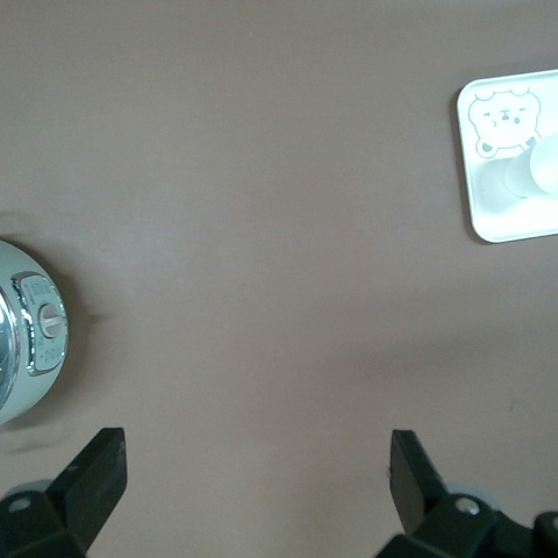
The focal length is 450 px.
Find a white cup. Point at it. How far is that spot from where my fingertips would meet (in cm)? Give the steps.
Where the fingertips would meet: pixel (257, 454), depth ≈ 16.4 cm
White cup: pixel (557, 167), depth ≈ 53.6 cm
Ahead = object depth − fingertip depth = 53.6 − 16.4 = 37.2 cm
Right of the fingertips ≈ 33.6 cm
Down from the fingertips ≈ -20.2 cm
Straight-line distance = √(ahead² + right² + down²) = √(37.2² + 33.6² + (-20.2)²) = 54.0 cm
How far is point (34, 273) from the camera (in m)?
0.540
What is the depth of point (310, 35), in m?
0.607
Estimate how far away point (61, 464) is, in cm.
61.8
